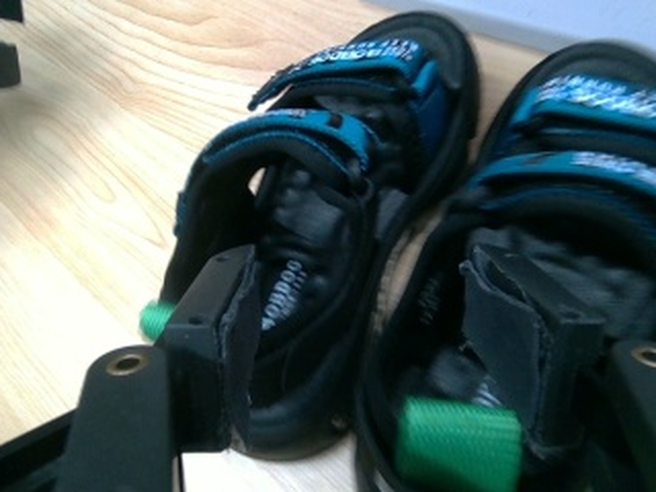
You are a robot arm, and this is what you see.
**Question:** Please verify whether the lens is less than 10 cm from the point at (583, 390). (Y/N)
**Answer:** Y

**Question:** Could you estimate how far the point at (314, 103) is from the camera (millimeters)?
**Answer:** 173 mm

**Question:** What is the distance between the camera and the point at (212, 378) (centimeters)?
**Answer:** 6.9 cm

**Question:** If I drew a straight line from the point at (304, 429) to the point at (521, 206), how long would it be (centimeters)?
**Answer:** 10.2 cm

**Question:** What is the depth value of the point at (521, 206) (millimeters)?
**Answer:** 134 mm

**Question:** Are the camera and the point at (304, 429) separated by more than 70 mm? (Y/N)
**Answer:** Y

